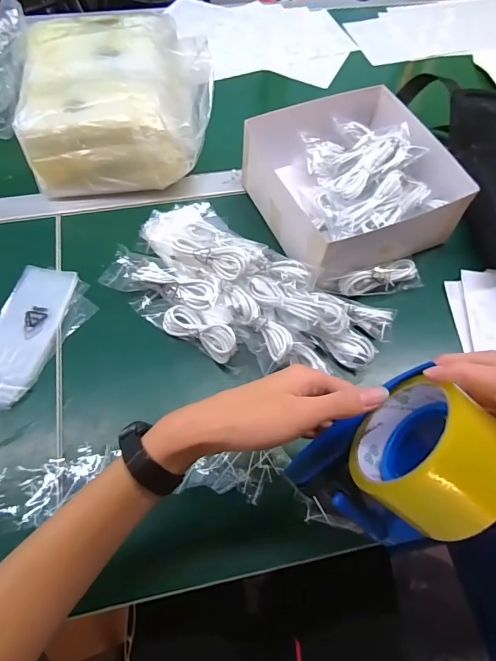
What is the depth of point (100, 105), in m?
0.491
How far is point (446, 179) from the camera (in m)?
0.481
